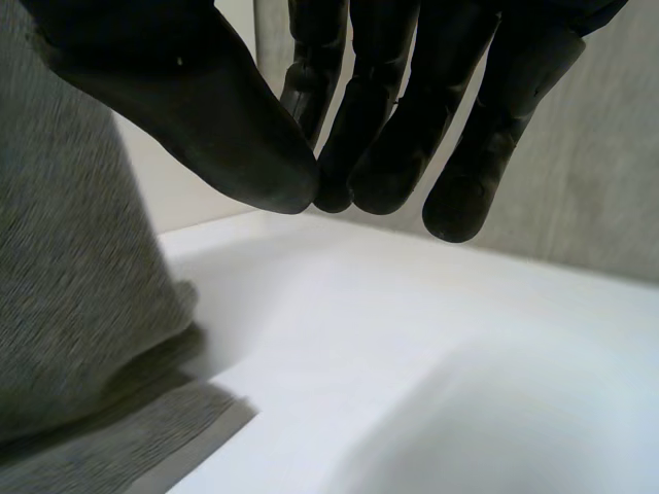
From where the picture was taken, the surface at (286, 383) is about 328 millimetres away.
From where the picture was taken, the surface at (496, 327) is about 401 millimetres away.
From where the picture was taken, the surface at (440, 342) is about 380 millimetres away.
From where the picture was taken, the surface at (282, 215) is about 808 millimetres away.
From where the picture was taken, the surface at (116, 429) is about 284 millimetres away.
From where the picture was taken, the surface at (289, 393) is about 316 millimetres away.
